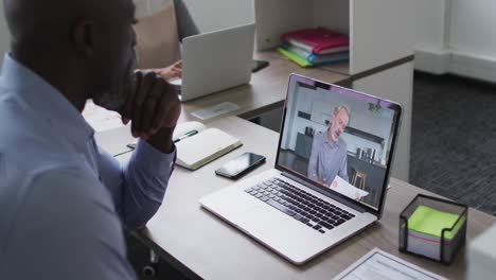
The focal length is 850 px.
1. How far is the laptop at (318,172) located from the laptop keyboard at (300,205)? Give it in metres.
Somewhere around 0.091 m.
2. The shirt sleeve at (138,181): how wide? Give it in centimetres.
The shirt sleeve at (138,181): about 15.5 cm.
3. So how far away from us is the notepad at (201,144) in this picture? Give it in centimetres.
Looks like 223.5 cm.
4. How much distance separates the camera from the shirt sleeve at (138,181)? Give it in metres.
It's about 1.934 m away.
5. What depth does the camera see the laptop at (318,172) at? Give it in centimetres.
Estimated at 194.2 cm.
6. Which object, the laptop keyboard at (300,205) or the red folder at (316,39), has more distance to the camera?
I'd go with the red folder.
